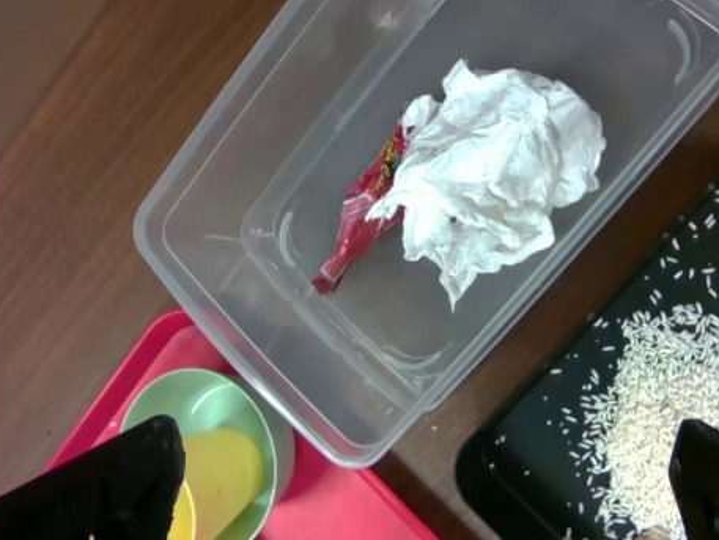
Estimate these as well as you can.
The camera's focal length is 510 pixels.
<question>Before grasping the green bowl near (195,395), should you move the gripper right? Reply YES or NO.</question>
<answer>NO</answer>
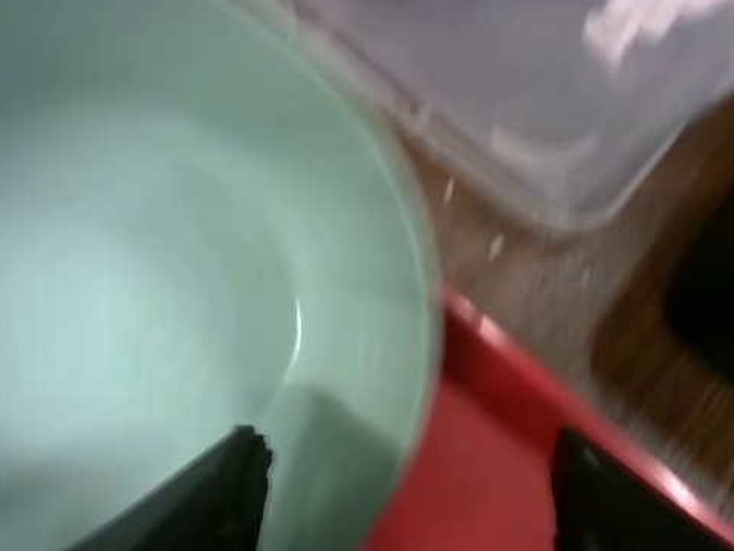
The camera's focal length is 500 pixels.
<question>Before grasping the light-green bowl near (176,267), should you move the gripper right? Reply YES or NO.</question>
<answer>NO</answer>
